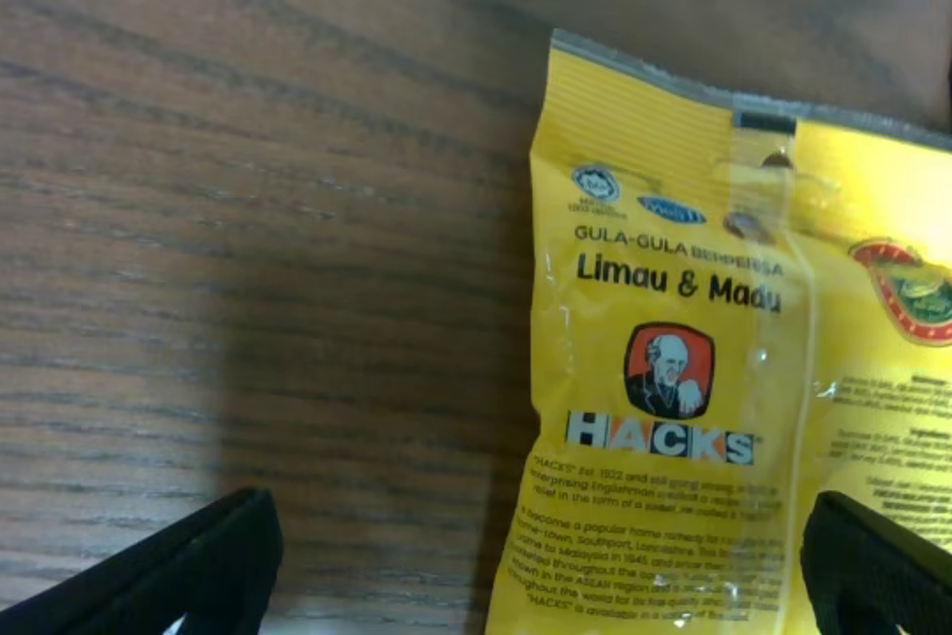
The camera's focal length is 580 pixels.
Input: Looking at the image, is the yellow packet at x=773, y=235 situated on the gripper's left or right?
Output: Pretty sure it's right.
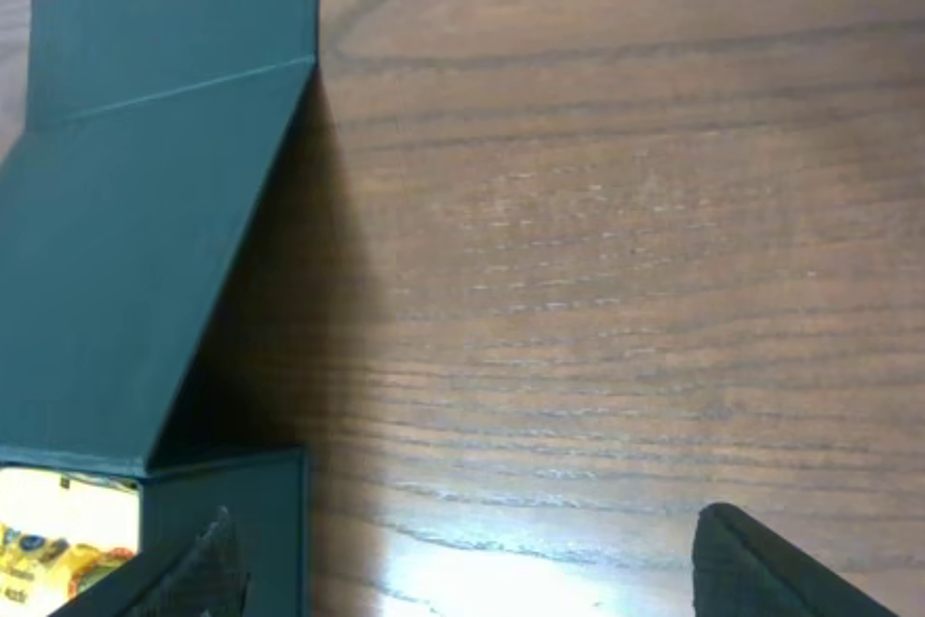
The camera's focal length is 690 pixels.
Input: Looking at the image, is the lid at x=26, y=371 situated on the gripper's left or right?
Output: Pretty sure it's left.
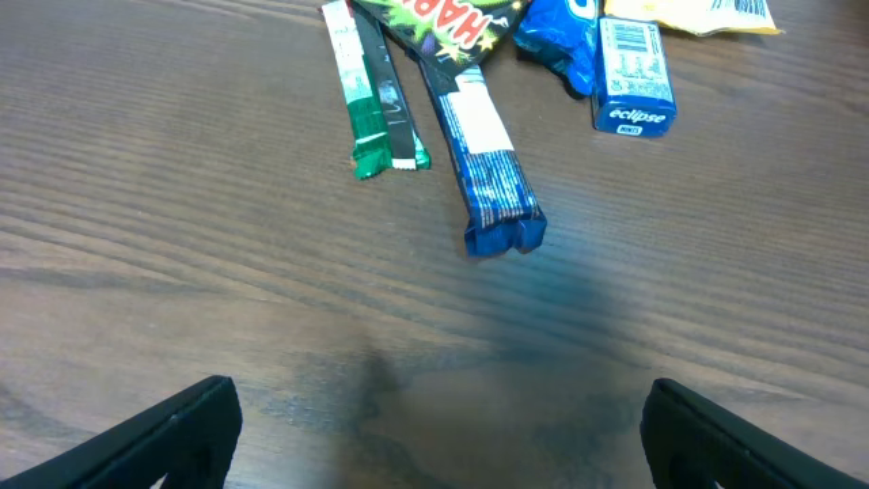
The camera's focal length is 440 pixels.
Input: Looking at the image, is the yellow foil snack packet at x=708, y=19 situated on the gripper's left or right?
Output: Pretty sure it's right.
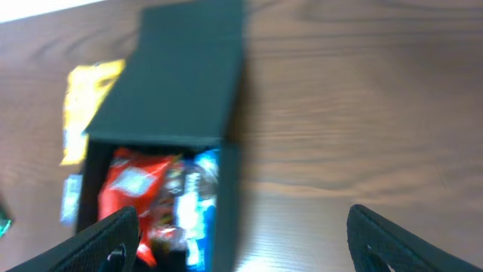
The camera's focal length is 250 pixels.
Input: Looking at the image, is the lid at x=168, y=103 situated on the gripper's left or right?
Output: Pretty sure it's left.
